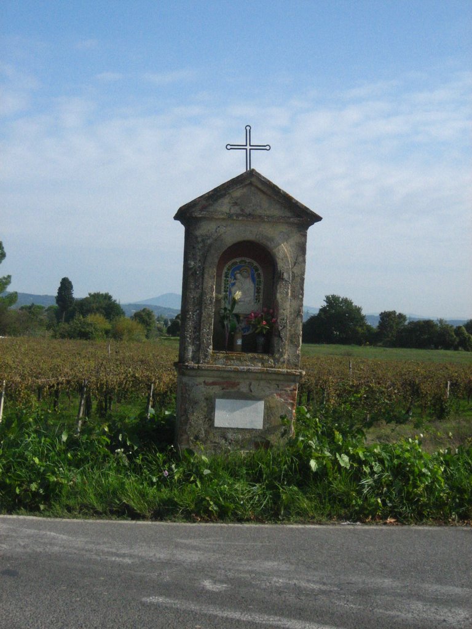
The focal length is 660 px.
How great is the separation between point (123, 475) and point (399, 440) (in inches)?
120

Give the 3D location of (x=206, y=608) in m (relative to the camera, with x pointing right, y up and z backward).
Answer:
(-0.18, -1.80, -4.03)

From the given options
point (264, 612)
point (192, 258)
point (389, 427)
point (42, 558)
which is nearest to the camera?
point (264, 612)

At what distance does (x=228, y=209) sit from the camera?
737 cm

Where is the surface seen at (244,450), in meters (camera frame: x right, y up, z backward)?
(0.09, -1.49, -7.21)

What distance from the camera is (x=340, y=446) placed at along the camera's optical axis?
680 centimetres

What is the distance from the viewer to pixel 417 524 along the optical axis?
19.6ft

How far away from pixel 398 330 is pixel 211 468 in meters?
52.9

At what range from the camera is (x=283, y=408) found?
7242mm

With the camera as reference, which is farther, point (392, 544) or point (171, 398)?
point (171, 398)

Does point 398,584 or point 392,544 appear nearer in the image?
point 398,584

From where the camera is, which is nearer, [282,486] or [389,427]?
[282,486]

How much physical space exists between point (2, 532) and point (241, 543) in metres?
1.96

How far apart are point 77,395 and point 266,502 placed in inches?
624

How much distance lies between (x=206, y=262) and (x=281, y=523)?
2.96m

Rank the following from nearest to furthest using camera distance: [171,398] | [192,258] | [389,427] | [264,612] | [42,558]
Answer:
[264,612] < [42,558] < [192,258] < [389,427] < [171,398]

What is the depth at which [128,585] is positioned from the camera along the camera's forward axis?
14.3ft

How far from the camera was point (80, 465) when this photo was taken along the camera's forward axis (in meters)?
6.72

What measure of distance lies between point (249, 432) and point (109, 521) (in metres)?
1.98

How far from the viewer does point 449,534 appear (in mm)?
5711

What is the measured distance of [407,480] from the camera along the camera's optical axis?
6.31 meters

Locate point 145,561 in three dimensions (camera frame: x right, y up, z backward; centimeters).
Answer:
(-66, -181, -482)

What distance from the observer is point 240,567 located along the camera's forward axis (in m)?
4.79
